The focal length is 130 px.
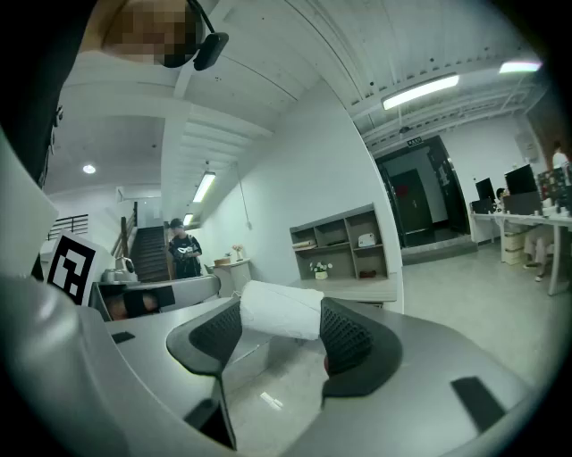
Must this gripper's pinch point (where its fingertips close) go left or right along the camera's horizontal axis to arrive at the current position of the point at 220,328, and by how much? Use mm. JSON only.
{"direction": "left", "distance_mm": 31}

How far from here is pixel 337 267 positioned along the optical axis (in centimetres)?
121.2

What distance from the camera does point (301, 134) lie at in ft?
4.317

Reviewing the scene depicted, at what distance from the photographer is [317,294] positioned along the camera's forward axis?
0.095 m

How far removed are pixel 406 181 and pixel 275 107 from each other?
11.407 ft

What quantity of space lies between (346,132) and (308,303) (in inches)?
56.07

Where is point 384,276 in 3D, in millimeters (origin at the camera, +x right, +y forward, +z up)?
(776, 871, -358)

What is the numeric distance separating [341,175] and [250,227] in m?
1.529

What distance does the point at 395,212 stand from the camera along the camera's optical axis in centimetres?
291.2

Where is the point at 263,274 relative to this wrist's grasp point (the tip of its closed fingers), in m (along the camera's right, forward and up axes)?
(-0.316, 1.912, -0.638)

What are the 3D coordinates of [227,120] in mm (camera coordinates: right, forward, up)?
(-642, 1219, 1239)

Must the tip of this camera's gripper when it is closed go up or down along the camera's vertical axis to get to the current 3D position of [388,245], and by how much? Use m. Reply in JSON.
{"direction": "down", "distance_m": 0.072}

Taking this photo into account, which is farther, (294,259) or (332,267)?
(294,259)

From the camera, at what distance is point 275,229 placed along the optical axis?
5.690 ft

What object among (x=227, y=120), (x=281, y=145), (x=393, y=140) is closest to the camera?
(x=227, y=120)

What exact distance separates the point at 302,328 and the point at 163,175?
257.5 cm

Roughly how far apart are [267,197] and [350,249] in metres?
1.212

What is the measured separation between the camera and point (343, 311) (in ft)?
0.219

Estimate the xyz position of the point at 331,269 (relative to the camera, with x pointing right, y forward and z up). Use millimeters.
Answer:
(461, 1258, -386)

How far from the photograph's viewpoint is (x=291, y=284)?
132.6cm

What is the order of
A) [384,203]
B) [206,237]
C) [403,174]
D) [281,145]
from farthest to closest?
1. [206,237]
2. [403,174]
3. [281,145]
4. [384,203]

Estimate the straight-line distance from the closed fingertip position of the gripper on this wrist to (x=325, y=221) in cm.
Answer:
112.7

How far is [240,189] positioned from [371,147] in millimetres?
3010

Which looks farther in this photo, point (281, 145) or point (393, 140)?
point (393, 140)

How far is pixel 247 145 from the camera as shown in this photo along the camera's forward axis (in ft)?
6.430

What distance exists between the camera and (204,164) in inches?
79.88

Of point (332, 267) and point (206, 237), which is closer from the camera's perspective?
point (332, 267)
